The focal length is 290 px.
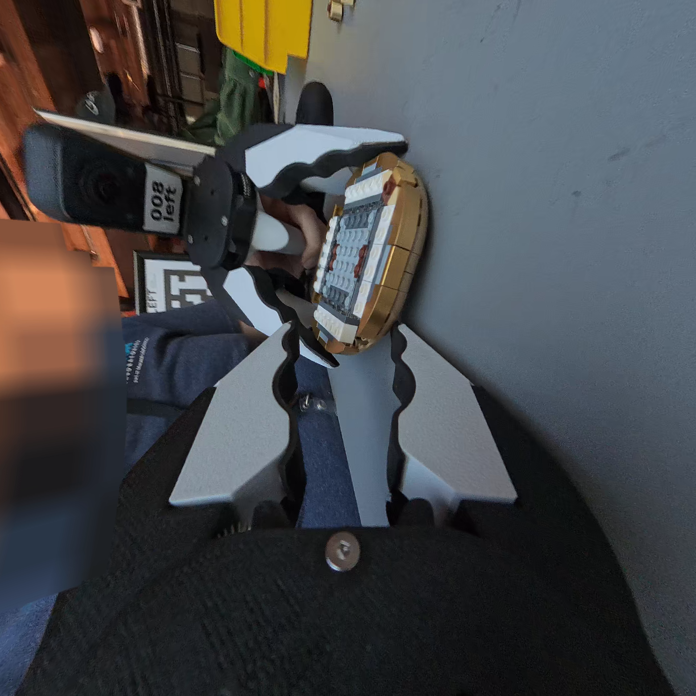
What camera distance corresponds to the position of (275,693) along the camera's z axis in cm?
3.7

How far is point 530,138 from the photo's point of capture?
8.3 cm

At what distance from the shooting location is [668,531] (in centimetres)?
5.7

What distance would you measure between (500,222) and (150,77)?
24.427 ft

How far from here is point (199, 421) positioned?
0.081 metres

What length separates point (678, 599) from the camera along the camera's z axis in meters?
0.056

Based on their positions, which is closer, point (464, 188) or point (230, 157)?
point (464, 188)

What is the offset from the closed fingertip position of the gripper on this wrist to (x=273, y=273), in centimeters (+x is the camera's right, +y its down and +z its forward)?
(-5.3, -4.1, 6.0)

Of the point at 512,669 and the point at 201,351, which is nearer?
the point at 512,669

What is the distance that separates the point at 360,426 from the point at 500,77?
0.649ft

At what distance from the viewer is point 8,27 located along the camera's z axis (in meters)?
3.122

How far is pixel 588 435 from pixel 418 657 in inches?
2.40

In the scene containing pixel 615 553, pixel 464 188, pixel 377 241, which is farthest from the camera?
pixel 377 241

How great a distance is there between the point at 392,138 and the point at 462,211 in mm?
63

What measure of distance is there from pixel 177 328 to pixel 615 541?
1.419 feet

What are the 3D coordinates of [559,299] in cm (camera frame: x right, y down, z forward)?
(5.5, -1.3, 7.6)

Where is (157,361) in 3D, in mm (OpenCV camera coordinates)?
(-211, 15, 324)

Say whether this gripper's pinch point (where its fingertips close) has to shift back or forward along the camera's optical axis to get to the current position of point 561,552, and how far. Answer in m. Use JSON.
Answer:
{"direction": "back", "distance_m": 0.100}

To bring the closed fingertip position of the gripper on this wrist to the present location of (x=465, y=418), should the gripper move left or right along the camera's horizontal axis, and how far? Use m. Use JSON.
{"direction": "right", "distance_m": 0.034}

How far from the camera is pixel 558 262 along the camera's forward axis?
7.6cm

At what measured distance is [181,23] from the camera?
14.897 feet

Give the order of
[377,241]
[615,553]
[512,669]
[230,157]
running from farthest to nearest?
[230,157] > [377,241] > [615,553] > [512,669]

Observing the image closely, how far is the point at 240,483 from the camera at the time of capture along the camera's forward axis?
6.5 centimetres

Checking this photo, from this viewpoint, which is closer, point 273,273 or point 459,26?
point 459,26

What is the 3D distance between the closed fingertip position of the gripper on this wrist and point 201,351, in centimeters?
24.4

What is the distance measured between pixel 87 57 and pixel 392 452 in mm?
5682

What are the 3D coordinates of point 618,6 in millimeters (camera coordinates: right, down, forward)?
(58, -74, 63)
